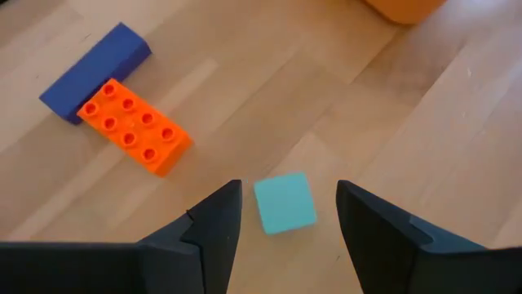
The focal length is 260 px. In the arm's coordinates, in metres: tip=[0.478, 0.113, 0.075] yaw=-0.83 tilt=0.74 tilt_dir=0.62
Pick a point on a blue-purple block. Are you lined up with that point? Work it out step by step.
Blue-purple block: pixel (93, 73)
Spot straight below the gripper: (274, 210)
Gap right in the image ≈ -0.120 m
Gap up in the image ≈ 0.091 m
Image right, in the arm's axes = (cos(yaw), sin(yaw)) = (cos(-0.83), sin(-0.83)) = (0.675, -0.738)
Image up, in the arm's axes = (-sin(yaw), cos(yaw)) = (0.738, 0.675)
Move = gap right × image right + gap up × image up = -0.120 × (0.675, -0.738) + 0.091 × (0.738, 0.675) = (-0.014, 0.150) m
Goal = tip + move = (0.478, 0.113) + (-0.014, 0.150) = (0.464, 0.263) m
Length of the move = √((-0.014)² + 0.150²) = 0.151 m
Lined up (within 0.02 m)? 0.151 ≥ 0.02, so no
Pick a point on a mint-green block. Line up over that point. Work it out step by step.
Mint-green block: pixel (285, 202)
Spot straight below the gripper: (274, 210)
Gap right in the image ≈ 0.006 m
Gap up in the image ≈ 0.004 m
Image right, in the arm's axes = (cos(yaw), sin(yaw)) = (cos(-0.83), sin(-0.83)) = (0.675, -0.738)
Image up, in the arm's axes = (-sin(yaw), cos(yaw)) = (0.738, 0.675)
Move = gap right × image right + gap up × image up = 0.006 × (0.675, -0.738) + 0.004 × (0.738, 0.675) = (0.007, -0.002) m
Goal = tip + move = (0.478, 0.113) + (0.007, -0.002) = (0.485, 0.111) m
Length of the move = √(0.007² + (-0.002)²) = 0.007 m
Lined up already (within 0.02 m)? 0.007 < 0.02, so yes
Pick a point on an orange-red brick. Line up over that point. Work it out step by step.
Orange-red brick: pixel (135, 126)
Spot straight below the gripper: (274, 210)
Gap right in the image ≈ -0.087 m
Gap up in the image ≈ 0.052 m
Image right, in the arm's axes = (cos(yaw), sin(yaw)) = (cos(-0.83), sin(-0.83)) = (0.675, -0.738)
Image up, in the arm's axes = (-sin(yaw), cos(yaw)) = (0.738, 0.675)
Move = gap right × image right + gap up × image up = -0.087 × (0.675, -0.738) + 0.052 × (0.738, 0.675) = (-0.020, 0.099) m
Goal = tip + move = (0.478, 0.113) + (-0.020, 0.099) = (0.458, 0.212) m
Length of the move = √((-0.020)² + 0.099²) = 0.101 m
Lined up already (within 0.02 m)? 0.101 ≥ 0.02, so no
